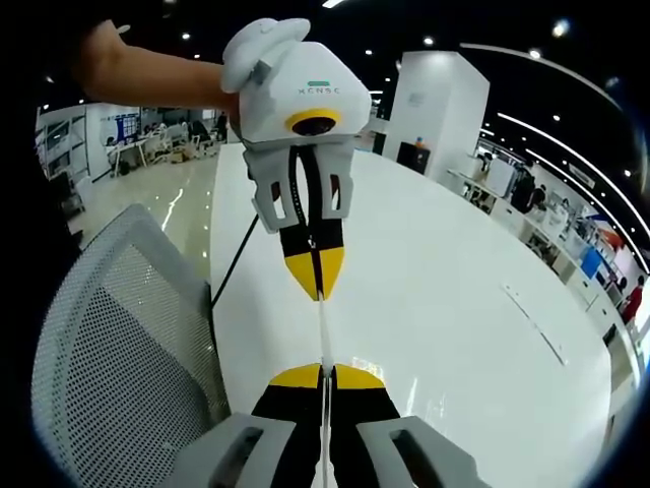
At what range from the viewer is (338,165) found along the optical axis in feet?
0.487

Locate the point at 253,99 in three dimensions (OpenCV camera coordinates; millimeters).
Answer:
(-39, -86, 86)

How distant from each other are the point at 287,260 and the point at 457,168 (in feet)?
9.072

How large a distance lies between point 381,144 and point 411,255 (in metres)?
3.077

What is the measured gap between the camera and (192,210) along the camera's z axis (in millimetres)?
2009

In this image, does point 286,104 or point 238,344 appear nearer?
point 286,104

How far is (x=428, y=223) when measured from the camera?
22.87 inches

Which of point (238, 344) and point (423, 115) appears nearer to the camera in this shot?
point (238, 344)

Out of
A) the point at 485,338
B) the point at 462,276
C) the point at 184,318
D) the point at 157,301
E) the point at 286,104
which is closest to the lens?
the point at 286,104

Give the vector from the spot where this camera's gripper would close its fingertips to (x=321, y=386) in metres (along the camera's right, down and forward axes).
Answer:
(-0.013, -0.001, -0.047)

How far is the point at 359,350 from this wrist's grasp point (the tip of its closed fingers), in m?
0.127

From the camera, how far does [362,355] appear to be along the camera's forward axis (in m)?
0.234

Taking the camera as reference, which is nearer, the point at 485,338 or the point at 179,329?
the point at 179,329

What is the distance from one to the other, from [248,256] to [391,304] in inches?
9.50

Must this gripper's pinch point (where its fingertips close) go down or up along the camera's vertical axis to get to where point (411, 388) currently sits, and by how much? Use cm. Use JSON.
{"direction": "down", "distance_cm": 9.5}

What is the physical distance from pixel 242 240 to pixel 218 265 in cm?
7.9

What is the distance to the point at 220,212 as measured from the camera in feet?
1.462

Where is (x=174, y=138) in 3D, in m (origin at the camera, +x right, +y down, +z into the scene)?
(-3.511, -2.813, 3.455)

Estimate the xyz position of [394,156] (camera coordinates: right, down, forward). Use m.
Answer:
(0.967, -1.456, 2.645)

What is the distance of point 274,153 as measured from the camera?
0.441 feet

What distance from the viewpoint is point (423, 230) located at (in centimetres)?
53.3

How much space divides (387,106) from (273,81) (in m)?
3.787

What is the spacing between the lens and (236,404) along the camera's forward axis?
164 mm

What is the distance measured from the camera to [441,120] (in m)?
1.827

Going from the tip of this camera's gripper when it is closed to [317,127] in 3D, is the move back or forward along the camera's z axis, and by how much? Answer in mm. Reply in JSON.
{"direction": "back", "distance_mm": 25}

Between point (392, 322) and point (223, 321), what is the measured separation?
0.734 feet

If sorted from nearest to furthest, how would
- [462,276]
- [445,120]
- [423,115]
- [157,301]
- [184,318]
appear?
[157,301], [184,318], [462,276], [445,120], [423,115]
